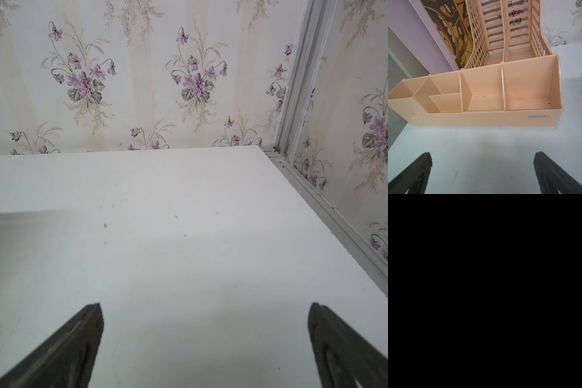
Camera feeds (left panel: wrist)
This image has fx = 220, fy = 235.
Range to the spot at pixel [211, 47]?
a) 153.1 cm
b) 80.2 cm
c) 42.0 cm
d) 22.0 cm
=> c) 42.0 cm
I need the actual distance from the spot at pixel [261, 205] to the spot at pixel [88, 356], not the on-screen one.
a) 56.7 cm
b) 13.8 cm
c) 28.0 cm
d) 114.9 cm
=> c) 28.0 cm
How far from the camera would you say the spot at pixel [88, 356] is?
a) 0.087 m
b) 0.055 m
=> a) 0.087 m
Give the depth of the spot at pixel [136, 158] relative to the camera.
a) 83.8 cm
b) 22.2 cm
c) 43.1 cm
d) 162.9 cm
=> c) 43.1 cm
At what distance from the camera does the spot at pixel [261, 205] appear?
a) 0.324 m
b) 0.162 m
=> a) 0.324 m
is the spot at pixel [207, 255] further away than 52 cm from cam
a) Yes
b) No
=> b) No
